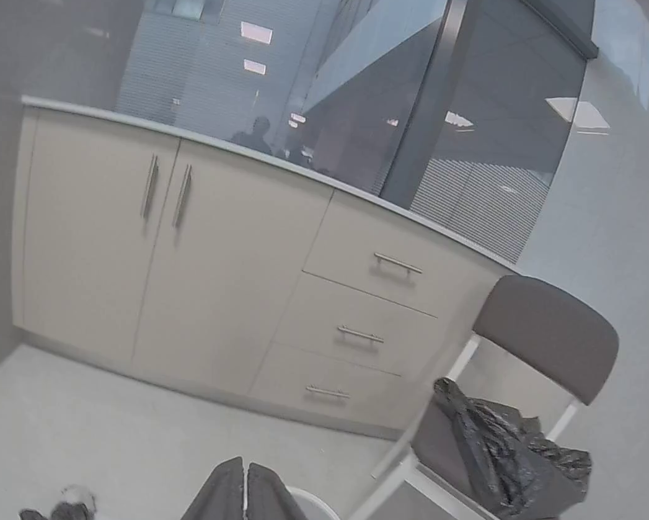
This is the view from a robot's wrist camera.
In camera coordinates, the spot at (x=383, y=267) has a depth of eighty-six centimetres.
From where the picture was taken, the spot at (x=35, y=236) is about sixty centimetres away.
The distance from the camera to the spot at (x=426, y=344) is ninety-eight centimetres.
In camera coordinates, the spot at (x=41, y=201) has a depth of fifty-eight centimetres.
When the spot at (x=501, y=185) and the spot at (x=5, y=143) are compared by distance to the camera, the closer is the spot at (x=5, y=143).
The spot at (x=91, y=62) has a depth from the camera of seventy-two centimetres.
